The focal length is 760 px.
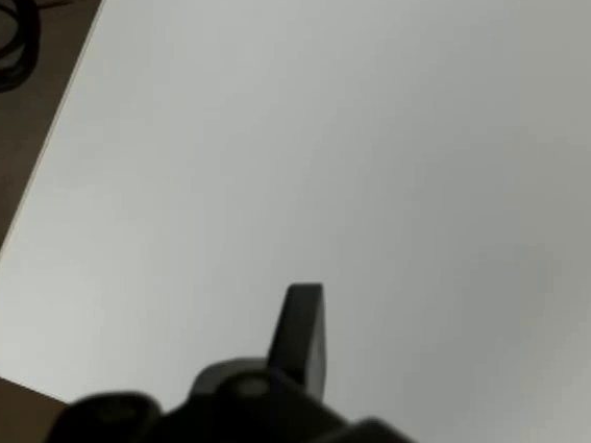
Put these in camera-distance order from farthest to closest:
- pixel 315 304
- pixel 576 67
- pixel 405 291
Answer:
pixel 405 291 > pixel 576 67 > pixel 315 304

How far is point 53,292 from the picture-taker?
21.20 inches

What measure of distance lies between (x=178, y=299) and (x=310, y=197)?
0.115 m

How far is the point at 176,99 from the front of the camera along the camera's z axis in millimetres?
498

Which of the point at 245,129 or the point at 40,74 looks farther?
the point at 40,74

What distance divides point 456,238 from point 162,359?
22.0cm

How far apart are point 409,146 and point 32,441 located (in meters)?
1.216

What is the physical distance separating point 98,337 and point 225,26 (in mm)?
228

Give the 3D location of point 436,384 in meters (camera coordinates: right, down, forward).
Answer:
(0.101, 0.116, 0.538)

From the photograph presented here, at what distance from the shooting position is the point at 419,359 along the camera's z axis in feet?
1.751

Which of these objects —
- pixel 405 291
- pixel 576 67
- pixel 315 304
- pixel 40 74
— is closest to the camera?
pixel 315 304

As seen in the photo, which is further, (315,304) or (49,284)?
(49,284)

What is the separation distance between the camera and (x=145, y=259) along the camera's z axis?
527 millimetres

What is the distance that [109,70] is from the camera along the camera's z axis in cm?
49.7

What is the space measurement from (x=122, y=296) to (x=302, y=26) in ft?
0.714

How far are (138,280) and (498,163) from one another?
0.254 m

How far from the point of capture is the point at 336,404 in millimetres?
547

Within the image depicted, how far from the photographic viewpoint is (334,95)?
1.608ft

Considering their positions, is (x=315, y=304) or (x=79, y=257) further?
(x=79, y=257)

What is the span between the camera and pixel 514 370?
532 mm

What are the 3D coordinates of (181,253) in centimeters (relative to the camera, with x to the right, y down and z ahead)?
(-7.4, 2.2, 52.5)

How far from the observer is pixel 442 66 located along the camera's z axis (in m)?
0.481

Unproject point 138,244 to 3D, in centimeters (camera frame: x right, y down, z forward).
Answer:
(-10.3, 1.5, 52.5)
